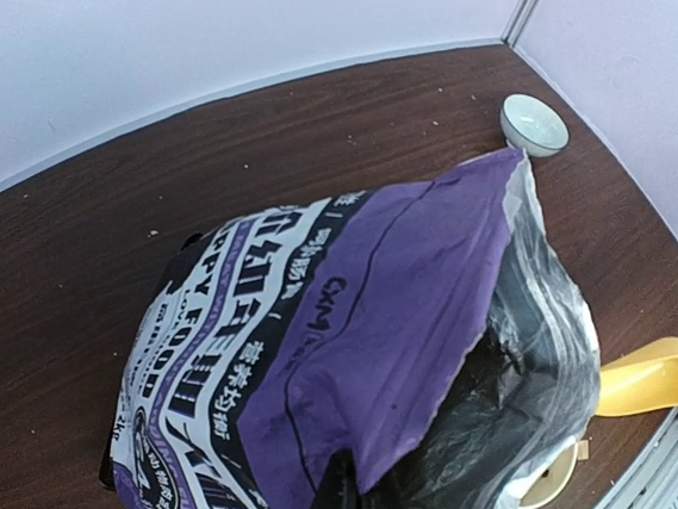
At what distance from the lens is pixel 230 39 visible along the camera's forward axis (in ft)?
1.59

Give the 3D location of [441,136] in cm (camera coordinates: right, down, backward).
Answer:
(14.6, -17.0, -54.7)

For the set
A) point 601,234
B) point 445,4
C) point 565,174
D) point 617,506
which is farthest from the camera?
point 445,4

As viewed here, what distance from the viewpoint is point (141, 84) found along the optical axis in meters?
0.46

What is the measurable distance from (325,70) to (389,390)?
59.2cm

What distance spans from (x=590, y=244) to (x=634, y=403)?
305 millimetres

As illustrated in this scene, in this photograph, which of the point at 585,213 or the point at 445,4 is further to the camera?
the point at 445,4

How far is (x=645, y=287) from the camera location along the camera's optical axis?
0.48 m

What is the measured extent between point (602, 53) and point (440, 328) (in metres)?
0.80

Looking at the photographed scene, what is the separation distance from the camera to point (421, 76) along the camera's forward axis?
60.8cm

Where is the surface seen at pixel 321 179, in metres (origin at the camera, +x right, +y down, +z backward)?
(-0.022, -0.091, -0.483)

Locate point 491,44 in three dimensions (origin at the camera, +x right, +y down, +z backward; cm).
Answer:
(30.9, -43.3, -70.7)

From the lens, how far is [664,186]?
57.4 centimetres

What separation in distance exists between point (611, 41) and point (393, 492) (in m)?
0.82

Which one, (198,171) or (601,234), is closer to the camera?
(198,171)

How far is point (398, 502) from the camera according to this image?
0.221 feet

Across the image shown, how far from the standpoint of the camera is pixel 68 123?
442 mm

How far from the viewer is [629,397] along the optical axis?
0.25 meters

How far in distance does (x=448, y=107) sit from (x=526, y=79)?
235 mm

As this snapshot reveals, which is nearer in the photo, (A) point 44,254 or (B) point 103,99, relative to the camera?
(A) point 44,254

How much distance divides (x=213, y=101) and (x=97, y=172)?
0.19 m

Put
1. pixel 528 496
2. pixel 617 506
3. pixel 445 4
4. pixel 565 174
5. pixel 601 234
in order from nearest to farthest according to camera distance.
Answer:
pixel 528 496, pixel 617 506, pixel 601 234, pixel 565 174, pixel 445 4

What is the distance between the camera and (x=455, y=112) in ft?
1.89
